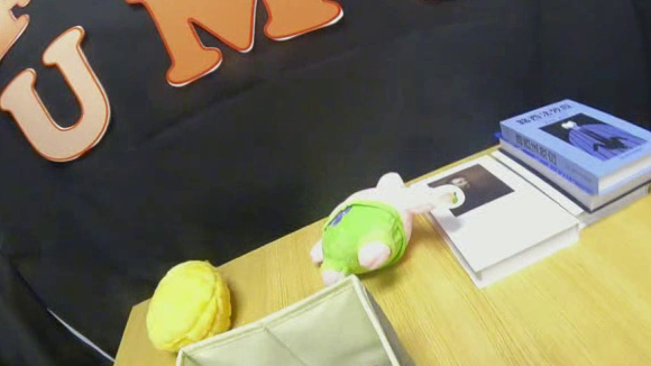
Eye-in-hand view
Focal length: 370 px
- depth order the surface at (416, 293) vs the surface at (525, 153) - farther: the surface at (525, 153)
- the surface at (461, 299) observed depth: 40.5 cm
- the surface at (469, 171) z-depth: 61.7 cm
